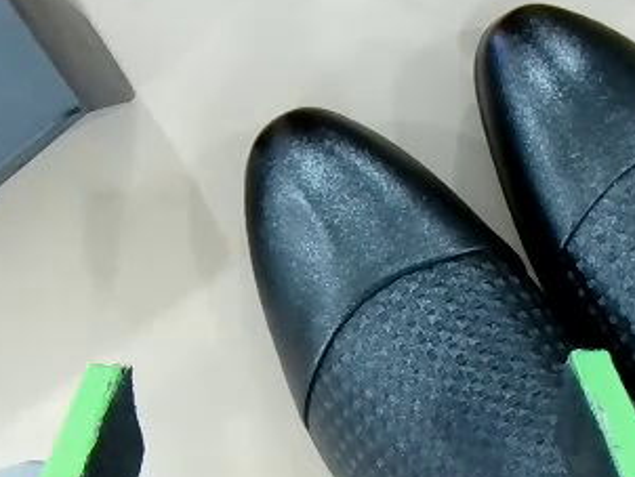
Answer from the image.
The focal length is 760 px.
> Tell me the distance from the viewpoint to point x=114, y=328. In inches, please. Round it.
about 10 in
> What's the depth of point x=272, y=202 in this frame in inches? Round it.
about 9 in
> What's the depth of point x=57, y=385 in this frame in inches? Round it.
about 11 in
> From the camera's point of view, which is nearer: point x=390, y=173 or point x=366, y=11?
point x=390, y=173
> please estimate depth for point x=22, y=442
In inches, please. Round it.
about 11 in
